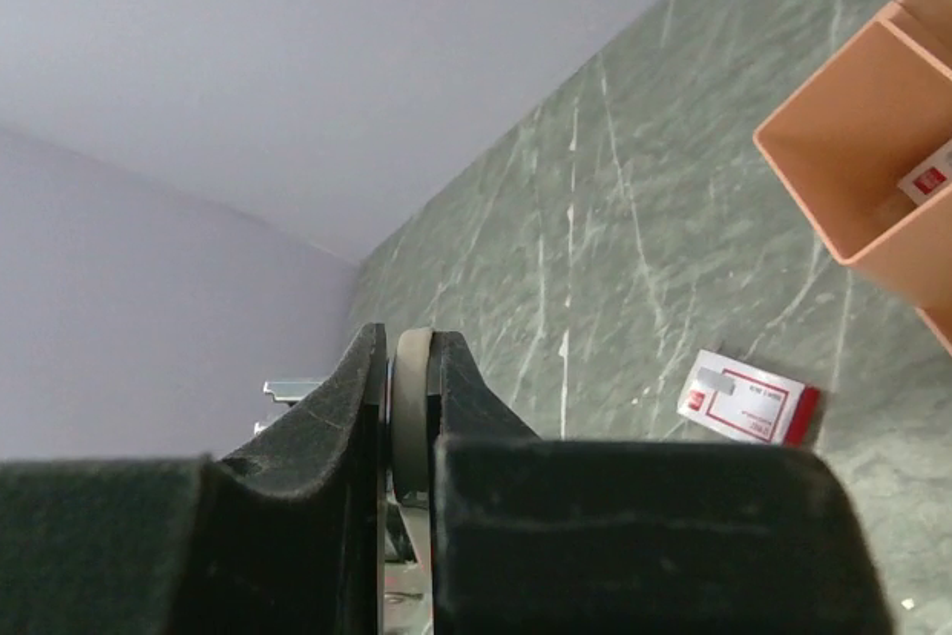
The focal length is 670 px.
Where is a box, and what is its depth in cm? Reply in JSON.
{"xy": [742, 401], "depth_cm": 33.5}
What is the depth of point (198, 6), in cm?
64.1
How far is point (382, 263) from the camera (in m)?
0.935
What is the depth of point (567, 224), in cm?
55.3
